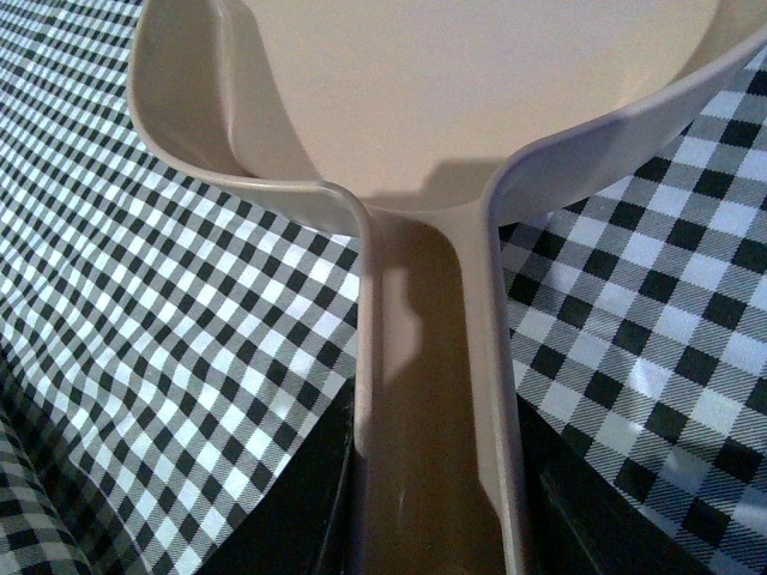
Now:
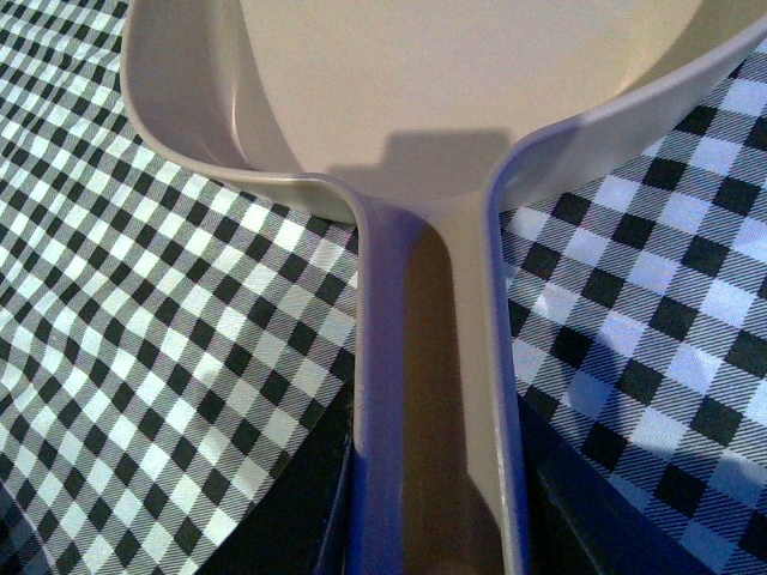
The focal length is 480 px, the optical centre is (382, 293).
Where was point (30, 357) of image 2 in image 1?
[129, 389]
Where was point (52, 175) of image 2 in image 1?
[145, 231]
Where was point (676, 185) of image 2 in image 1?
[696, 245]
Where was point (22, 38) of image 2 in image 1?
[121, 114]
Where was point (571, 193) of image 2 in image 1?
[601, 252]
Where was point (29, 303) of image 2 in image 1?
[127, 342]
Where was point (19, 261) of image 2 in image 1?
[118, 306]
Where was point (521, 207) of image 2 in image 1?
[557, 265]
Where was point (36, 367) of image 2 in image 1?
[134, 398]
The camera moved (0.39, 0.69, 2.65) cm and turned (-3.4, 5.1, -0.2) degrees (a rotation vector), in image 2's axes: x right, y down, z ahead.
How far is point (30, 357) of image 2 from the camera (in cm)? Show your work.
In image 1: (129, 389)
Lens distortion: small
Corrected for the turn = (129, 389) rotated by (3.4, -5.1, 0.2) degrees = (74, 363)
Parallax in x = 74 − 30 = 44 px
Pixels from centre = 74 − 382 = -308 px
Depth = (focal length × move right − pixels from centre × move ahead) ÷ parallax = (480 × 0.39 − (-308) × 2.65) ÷ 44 = (187.2 − (-816.2)) ÷ 44 = 1003.4 ÷ 44 = 22.8 cm
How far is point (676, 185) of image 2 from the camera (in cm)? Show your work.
In image 1: (696, 245)
Lens distortion: small
Corrected for the turn = (696, 245) rotated by (3.4, -5.1, 0.2) degrees = (640, 220)
Parallax in x = 640 − 676 = -36 px
Pixels from centre = 640 − 382 = 258 px
Depth = (focal length × move right − pixels from centre × move ahead) ÷ parallax = (480 × 0.39 − 258 × 2.65) ÷ (-36) = (187.2 − 683.7) ÷ (-36) = -496.5 ÷ (-36) = 13.8 cm
